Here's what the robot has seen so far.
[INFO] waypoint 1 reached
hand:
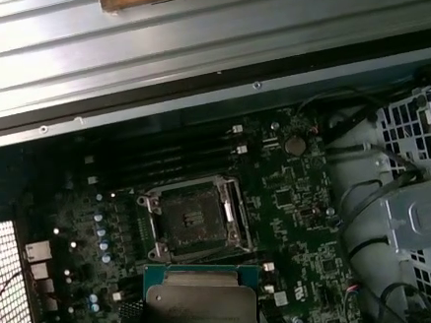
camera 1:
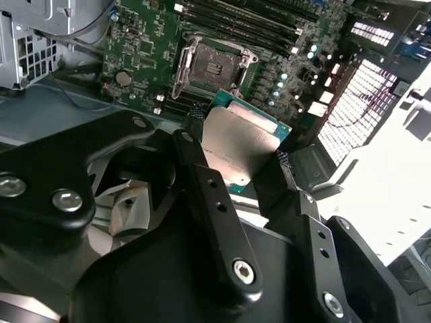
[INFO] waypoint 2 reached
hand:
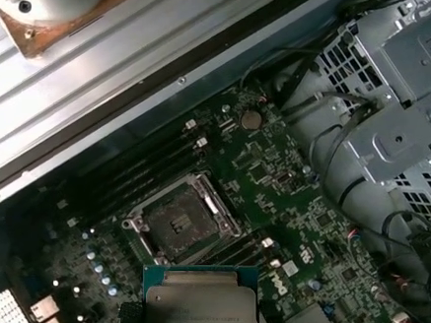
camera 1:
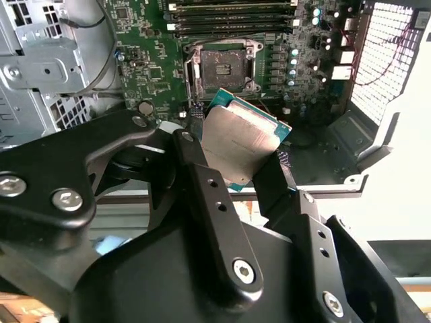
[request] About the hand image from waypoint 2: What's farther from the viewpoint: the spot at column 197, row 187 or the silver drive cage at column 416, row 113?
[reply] The spot at column 197, row 187.
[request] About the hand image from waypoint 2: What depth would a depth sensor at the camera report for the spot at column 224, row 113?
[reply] 39.9 cm.
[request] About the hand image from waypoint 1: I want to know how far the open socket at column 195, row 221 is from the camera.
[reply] 38.9 cm.
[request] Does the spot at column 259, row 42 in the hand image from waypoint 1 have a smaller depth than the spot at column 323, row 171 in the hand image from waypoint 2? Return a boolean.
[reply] False
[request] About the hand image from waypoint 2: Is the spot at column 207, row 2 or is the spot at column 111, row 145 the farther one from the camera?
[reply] The spot at column 207, row 2.
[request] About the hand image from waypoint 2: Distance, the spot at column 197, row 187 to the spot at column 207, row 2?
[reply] 20.3 cm.
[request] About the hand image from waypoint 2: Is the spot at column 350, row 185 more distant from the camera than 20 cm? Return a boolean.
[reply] True
